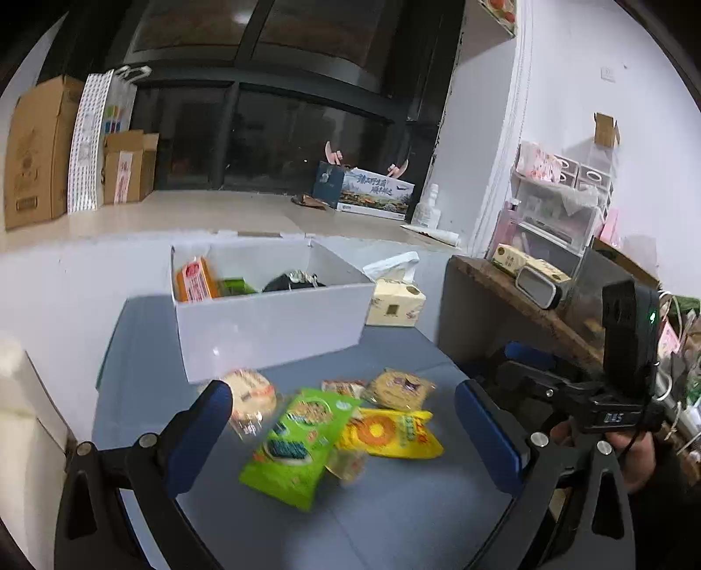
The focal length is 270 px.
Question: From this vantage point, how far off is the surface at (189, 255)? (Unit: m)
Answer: Maybe 0.407 m.

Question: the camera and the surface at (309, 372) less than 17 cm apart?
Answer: No.

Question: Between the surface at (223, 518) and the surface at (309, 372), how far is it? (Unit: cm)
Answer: About 24.0 cm, straight-line.

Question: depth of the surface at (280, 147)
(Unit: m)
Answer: 0.900 m, roughly.

